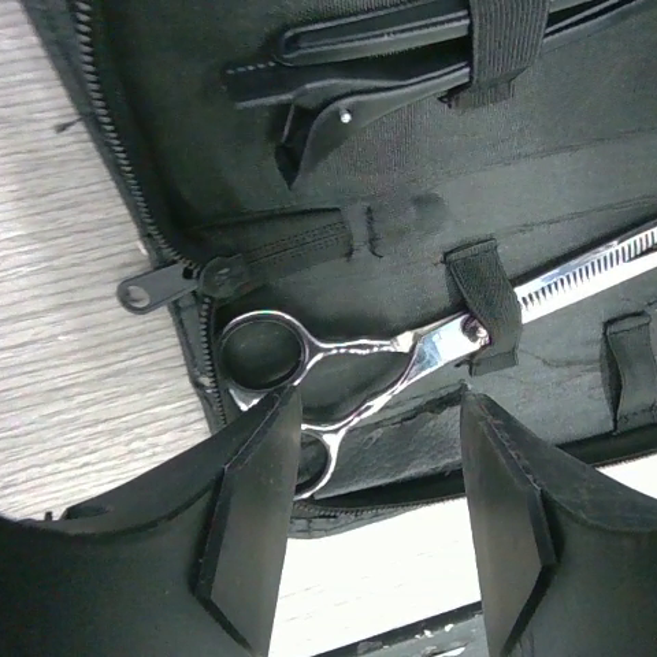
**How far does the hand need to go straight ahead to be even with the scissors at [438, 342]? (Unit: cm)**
approx. 2.4 centimeters

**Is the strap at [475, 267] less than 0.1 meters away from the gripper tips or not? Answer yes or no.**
yes

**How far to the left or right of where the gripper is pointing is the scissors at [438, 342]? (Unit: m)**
0.018 meters to the right

